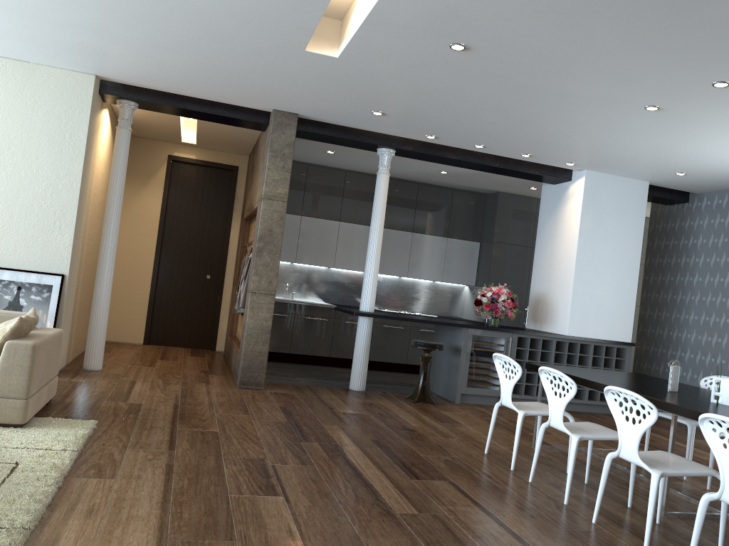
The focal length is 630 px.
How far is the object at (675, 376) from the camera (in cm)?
466.7
